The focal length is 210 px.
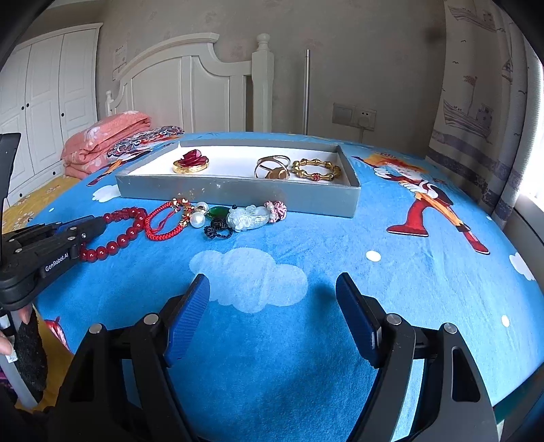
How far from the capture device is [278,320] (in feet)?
0.35

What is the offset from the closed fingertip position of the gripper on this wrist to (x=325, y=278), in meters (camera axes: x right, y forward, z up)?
(0.033, 0.004, 0.001)

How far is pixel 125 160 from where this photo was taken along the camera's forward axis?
384 millimetres

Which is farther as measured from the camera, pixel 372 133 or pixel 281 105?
pixel 281 105

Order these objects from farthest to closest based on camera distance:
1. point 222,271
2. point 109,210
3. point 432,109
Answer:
point 432,109 → point 109,210 → point 222,271

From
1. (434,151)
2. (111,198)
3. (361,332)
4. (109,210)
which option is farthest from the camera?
(434,151)

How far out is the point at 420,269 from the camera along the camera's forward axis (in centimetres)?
13.5

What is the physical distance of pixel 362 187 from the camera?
0.844 ft

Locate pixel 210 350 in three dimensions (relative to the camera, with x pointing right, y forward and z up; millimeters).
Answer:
(-32, 90, -64)

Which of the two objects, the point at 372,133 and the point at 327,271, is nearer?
the point at 327,271

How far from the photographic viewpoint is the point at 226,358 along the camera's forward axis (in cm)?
8.7

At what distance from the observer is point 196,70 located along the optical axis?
0.79 meters

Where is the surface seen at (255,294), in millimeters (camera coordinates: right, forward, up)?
(-11, 122, -42)

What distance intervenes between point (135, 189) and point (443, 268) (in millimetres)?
335

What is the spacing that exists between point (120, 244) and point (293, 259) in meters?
0.15

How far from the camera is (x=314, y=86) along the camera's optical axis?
0.70m

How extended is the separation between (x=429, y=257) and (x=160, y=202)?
11.08 inches

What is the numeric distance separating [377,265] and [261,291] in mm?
87

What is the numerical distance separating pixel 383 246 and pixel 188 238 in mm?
164

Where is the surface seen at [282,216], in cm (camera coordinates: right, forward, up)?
(0.8, 18.5, 0.7)

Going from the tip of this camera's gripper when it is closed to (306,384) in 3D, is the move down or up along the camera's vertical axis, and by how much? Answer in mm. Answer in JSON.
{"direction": "down", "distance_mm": 38}

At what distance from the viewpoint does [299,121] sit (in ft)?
2.66

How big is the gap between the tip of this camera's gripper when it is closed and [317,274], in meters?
0.03

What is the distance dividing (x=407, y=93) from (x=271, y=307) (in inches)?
34.57

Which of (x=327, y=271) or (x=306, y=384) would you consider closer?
(x=306, y=384)

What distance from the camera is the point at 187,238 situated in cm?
16.5

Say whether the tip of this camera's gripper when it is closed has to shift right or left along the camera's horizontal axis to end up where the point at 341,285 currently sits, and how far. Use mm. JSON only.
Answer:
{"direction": "right", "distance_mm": 36}
